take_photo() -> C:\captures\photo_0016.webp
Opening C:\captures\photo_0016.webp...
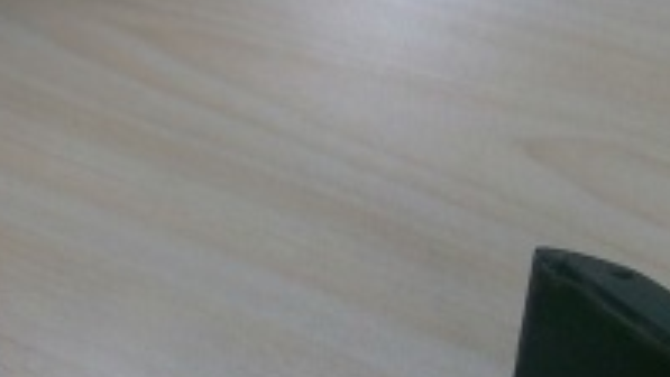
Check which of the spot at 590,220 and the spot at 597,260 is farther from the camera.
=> The spot at 590,220
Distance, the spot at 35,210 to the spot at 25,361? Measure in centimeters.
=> Approx. 3.3 cm
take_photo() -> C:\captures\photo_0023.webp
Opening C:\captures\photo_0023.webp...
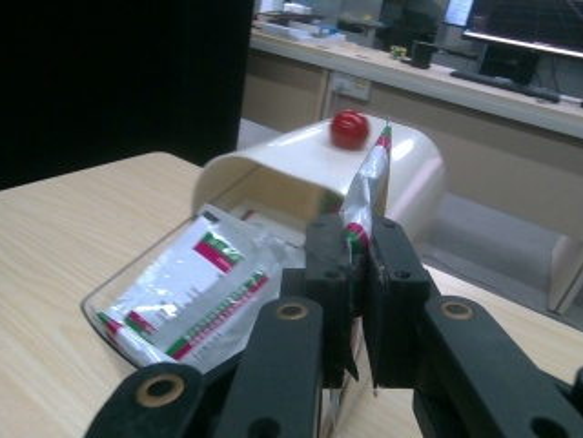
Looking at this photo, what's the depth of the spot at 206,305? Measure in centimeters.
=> Approx. 17.9 cm
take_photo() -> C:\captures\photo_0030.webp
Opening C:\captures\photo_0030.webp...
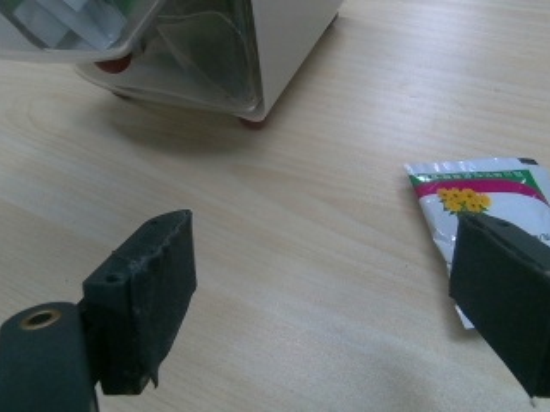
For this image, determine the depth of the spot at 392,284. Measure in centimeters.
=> Approx. 14.8 cm
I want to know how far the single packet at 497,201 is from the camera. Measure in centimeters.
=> Approx. 15.8 cm
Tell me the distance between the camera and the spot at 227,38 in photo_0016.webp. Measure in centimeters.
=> Approx. 17.7 cm
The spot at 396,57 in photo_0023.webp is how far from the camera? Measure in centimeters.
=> Approx. 168.9 cm
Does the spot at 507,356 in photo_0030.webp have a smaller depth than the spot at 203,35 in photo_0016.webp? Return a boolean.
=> True
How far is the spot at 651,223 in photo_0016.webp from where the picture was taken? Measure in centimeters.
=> Approx. 16.1 cm
